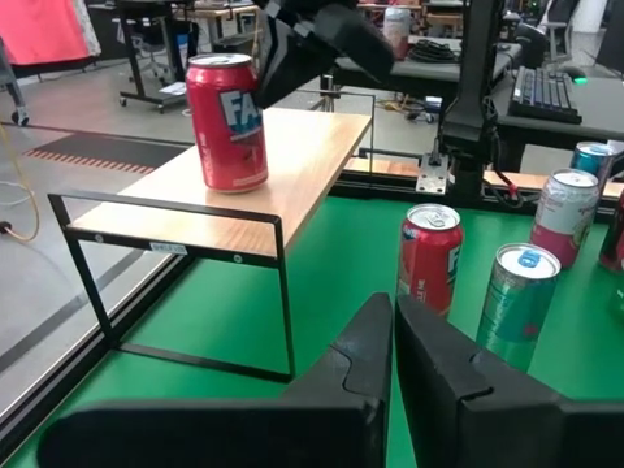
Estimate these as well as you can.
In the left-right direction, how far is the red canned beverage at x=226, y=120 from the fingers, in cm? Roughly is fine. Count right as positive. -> -12
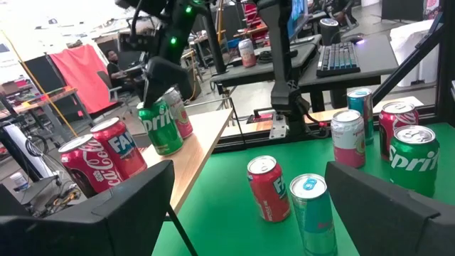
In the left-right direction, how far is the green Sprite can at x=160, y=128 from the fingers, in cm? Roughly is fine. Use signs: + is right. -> -16
